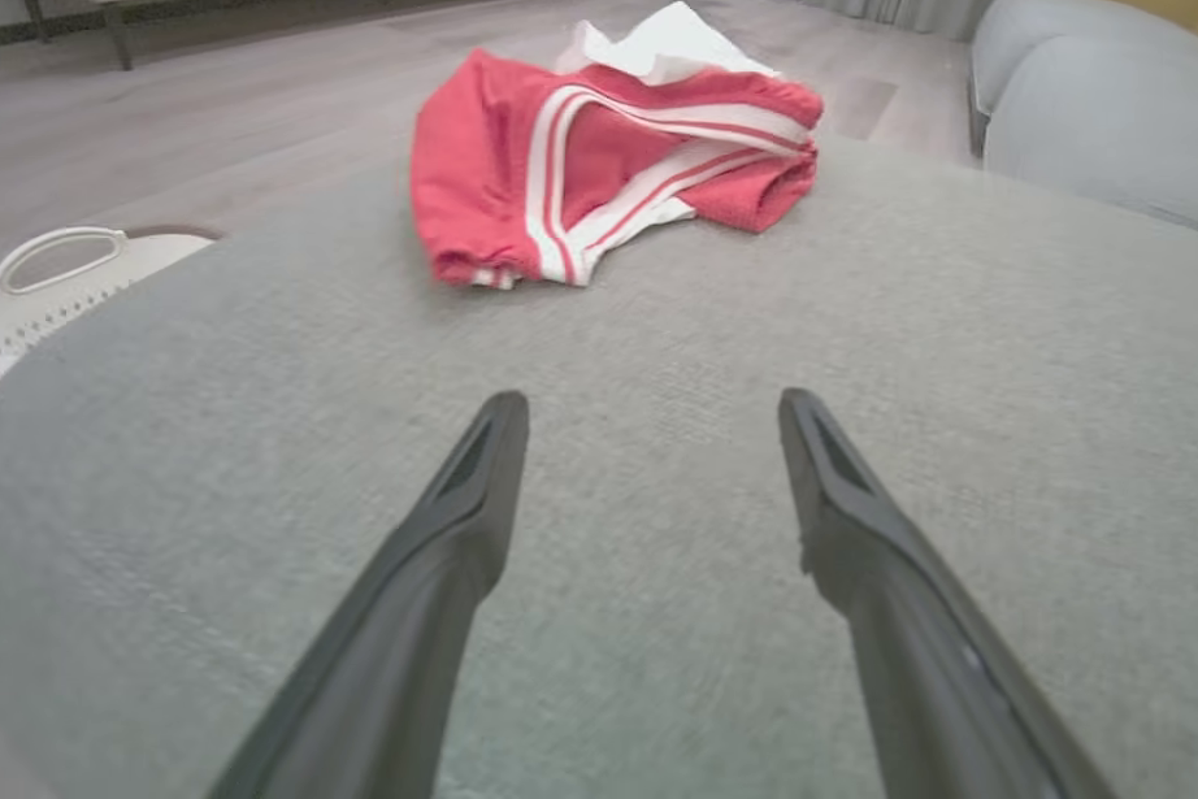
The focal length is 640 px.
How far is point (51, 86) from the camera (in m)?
1.238
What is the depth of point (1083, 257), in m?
0.305
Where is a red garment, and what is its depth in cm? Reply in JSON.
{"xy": [564, 160], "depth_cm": 27.2}
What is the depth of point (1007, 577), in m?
0.165
